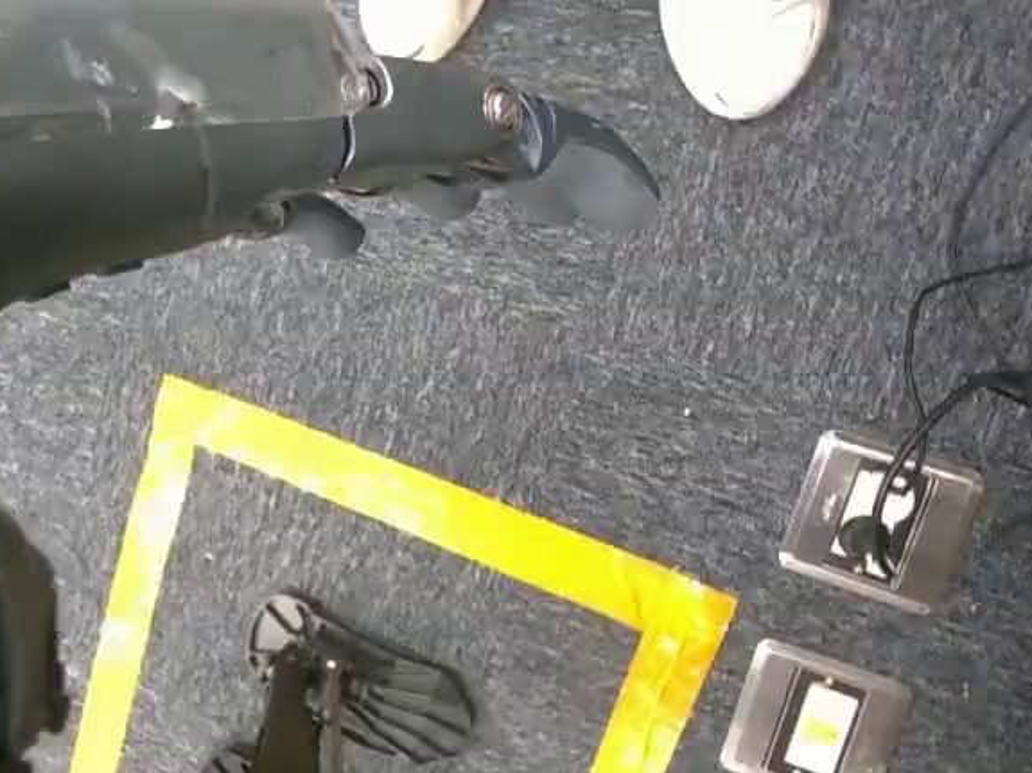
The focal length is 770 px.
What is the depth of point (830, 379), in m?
0.539
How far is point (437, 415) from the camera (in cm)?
63.7
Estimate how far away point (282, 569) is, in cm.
68.6
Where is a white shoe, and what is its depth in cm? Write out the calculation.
Position in the image: (743, 43)
Edges: (673, 60), (813, 60)
Apparent size = 813 - 673 = 140 px
True size: about 9.2 cm
Depth = focal length * true size / apparent size = 770 * 9.2 / 140 = 50.6 cm
